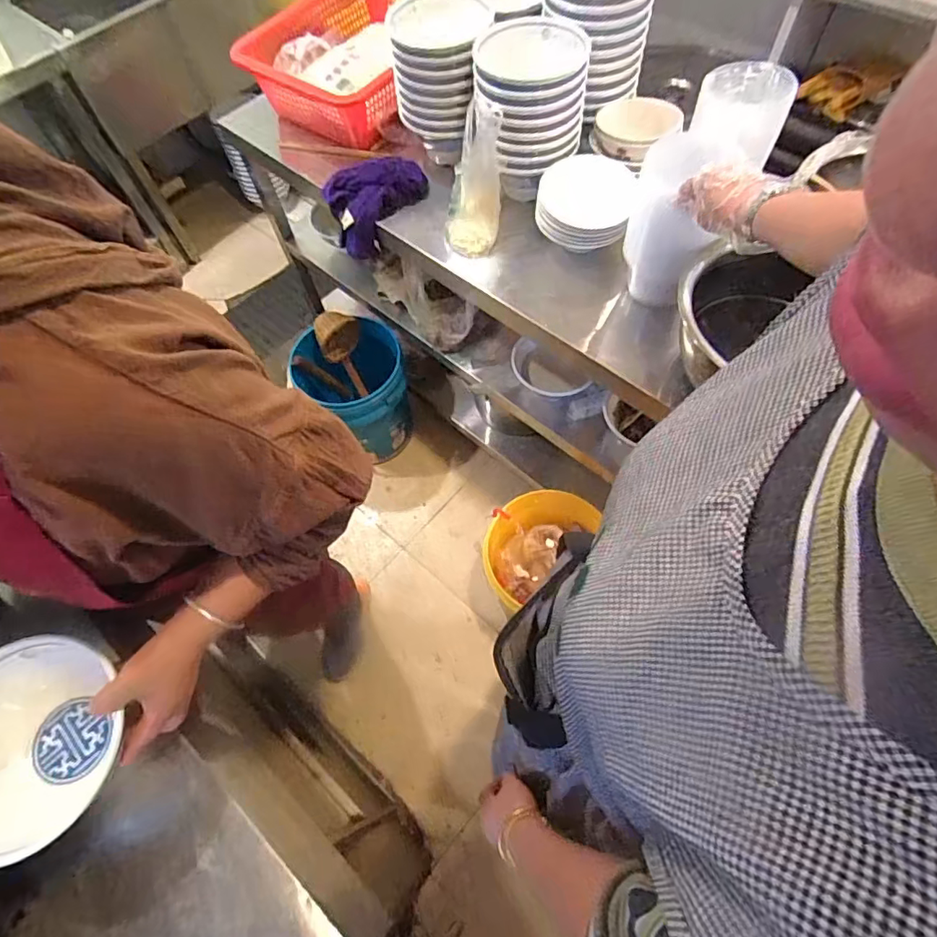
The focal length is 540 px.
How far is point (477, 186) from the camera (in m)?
0.952
